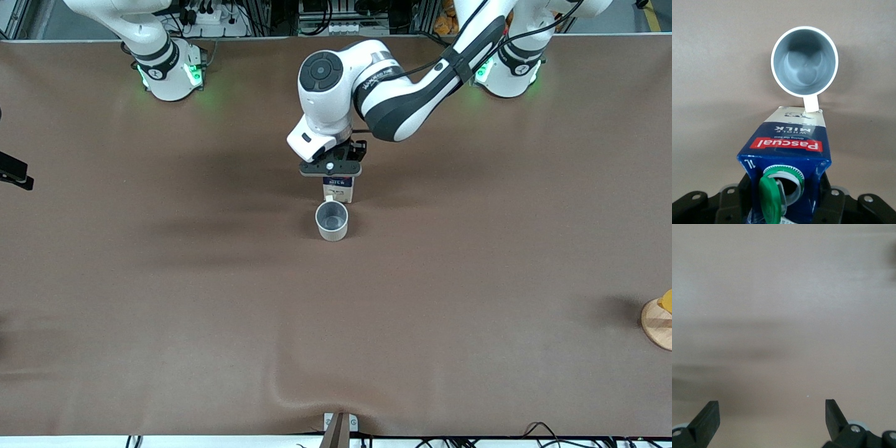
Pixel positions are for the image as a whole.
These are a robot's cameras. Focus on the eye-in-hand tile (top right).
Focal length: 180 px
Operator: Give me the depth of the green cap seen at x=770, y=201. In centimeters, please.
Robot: Roughly 11.5 cm from the viewpoint.
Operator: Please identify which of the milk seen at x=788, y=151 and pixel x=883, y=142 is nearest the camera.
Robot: Looks like the milk seen at x=788, y=151.
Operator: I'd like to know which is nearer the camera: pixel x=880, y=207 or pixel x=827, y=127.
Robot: It looks like pixel x=880, y=207 is nearer.
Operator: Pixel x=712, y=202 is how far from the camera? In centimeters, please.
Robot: Depth: 11.3 cm.
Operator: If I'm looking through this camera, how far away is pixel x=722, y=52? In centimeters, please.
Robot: Approximately 32.3 cm.
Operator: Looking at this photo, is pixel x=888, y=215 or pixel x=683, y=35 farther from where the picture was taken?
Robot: Pixel x=683, y=35, I'd say.
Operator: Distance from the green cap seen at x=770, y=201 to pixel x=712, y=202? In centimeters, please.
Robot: It comes to 3.5 cm.
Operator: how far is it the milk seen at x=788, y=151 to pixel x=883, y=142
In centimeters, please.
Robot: Somewhere around 26.5 cm.
